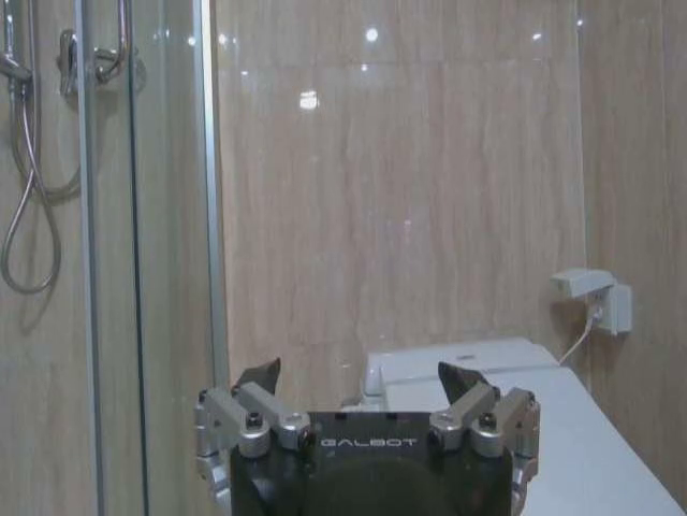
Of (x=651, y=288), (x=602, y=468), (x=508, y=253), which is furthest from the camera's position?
(x=508, y=253)

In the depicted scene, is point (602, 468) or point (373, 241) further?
point (373, 241)

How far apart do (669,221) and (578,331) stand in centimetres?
31.6

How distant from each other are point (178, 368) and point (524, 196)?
957 millimetres

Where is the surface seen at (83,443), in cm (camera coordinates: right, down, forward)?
(-65.5, 33.3, 86.5)

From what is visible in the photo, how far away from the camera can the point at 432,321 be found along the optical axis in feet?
3.119

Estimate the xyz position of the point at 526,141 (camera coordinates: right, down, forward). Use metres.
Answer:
(0.531, -0.272, 0.997)

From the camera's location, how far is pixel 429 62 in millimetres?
983

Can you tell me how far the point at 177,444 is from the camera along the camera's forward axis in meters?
0.679

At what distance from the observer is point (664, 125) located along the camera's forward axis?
0.762 m

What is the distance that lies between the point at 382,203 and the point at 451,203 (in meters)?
0.198

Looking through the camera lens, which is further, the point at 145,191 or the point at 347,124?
the point at 347,124

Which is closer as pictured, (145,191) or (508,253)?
(145,191)

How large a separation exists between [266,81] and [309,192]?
263 mm

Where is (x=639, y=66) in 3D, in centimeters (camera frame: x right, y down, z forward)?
(71.1, -36.1, 81.7)

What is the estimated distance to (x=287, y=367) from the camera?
907 mm

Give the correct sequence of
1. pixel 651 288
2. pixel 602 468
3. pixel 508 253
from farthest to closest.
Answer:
pixel 508 253 → pixel 651 288 → pixel 602 468

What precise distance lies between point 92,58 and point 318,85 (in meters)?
0.564

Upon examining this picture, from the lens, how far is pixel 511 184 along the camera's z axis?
0.993 metres

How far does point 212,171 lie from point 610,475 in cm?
92.8

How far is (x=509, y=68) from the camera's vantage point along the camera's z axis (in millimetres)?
994

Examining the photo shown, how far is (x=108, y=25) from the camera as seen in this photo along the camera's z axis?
54.1 cm

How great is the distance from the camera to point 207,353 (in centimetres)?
81.8
